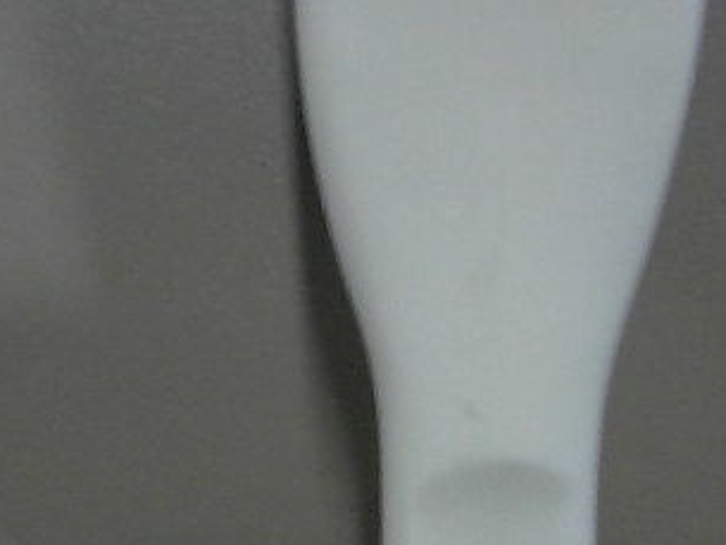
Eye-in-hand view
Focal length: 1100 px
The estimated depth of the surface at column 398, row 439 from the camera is 14.5cm.
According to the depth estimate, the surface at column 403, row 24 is 14.0cm from the camera.
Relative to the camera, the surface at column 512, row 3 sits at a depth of 13.8cm.
